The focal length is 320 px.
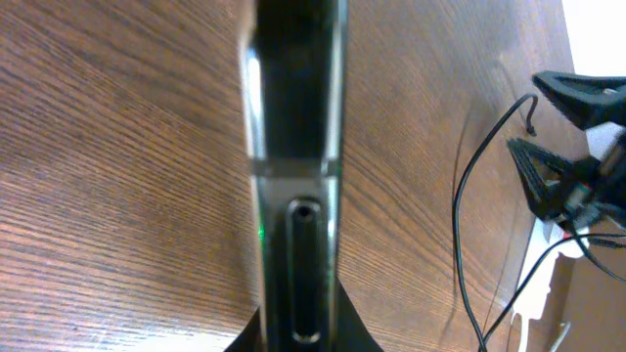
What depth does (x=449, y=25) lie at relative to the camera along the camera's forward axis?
255mm

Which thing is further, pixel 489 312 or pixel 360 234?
pixel 489 312

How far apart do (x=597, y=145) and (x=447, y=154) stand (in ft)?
2.097

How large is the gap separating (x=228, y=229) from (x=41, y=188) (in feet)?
0.227

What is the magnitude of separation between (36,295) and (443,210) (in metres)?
0.271

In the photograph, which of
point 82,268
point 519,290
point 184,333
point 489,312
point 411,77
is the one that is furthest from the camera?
point 519,290

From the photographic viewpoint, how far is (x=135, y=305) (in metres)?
0.124

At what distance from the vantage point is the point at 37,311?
0.341 feet

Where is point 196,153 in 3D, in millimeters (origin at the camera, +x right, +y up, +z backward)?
(-49, 10, -133)

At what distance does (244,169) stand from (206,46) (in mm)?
55

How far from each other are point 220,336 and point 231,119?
0.102m

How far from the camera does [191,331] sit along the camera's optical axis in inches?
5.50

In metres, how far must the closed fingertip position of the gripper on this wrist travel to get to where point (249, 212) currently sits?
0.067

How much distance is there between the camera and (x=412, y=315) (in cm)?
26.3

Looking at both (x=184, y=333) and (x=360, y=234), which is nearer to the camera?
(x=184, y=333)

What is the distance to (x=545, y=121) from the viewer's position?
0.454 metres

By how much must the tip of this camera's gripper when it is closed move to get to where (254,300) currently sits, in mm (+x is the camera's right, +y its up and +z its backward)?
(-29, -29, -65)

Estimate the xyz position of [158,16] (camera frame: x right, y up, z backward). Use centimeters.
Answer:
(-5.8, 6.1, -11.9)

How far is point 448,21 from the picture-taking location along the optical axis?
0.254 metres

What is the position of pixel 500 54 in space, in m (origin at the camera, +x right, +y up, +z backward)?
(0.194, 0.127, -0.327)

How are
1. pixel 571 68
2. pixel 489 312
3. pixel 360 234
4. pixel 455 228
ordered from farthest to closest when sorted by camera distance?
pixel 571 68 > pixel 489 312 > pixel 455 228 > pixel 360 234

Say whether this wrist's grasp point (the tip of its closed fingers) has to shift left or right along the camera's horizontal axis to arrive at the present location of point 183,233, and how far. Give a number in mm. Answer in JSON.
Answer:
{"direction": "left", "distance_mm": 54}

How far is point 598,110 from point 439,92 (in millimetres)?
104

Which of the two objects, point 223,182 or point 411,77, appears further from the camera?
point 411,77

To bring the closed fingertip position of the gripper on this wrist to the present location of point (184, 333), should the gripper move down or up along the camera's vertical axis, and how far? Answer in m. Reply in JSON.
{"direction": "down", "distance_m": 0.035}

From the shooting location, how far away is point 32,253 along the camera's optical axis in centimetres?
10.2

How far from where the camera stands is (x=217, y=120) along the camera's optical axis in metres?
0.138
